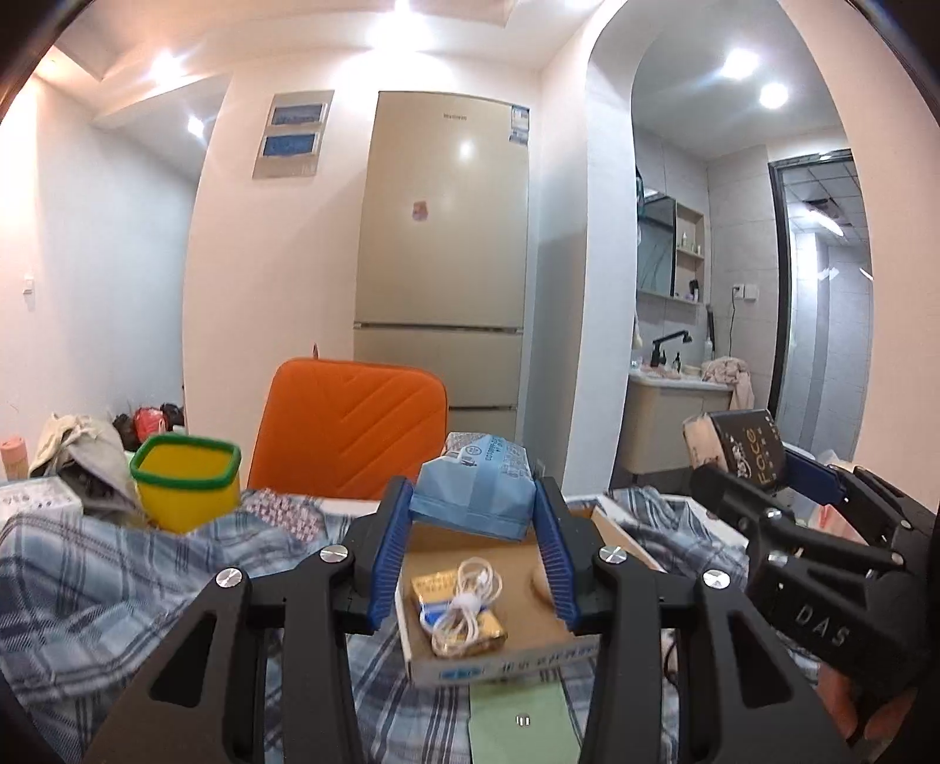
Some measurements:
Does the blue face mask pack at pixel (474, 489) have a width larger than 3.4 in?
no
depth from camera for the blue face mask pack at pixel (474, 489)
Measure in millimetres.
107 mm
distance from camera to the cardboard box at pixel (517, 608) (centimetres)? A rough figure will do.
29 cm
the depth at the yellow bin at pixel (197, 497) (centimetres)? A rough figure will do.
29 cm
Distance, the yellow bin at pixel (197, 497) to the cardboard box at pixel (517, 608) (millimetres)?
339 mm
